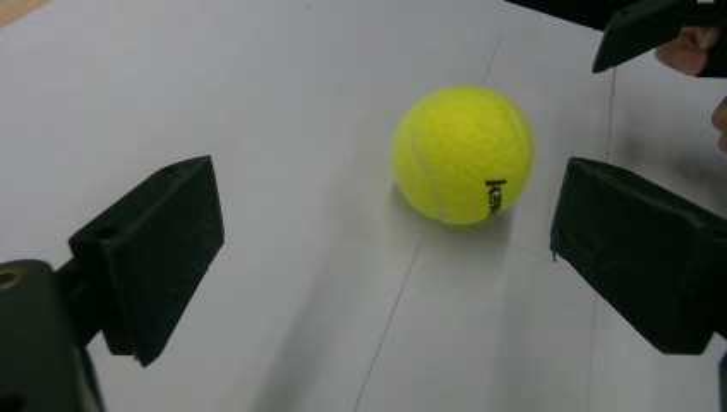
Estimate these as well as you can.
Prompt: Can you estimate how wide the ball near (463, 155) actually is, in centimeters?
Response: The ball near (463, 155): about 6.4 cm.

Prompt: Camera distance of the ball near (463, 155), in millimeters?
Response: The depth is 153 mm.

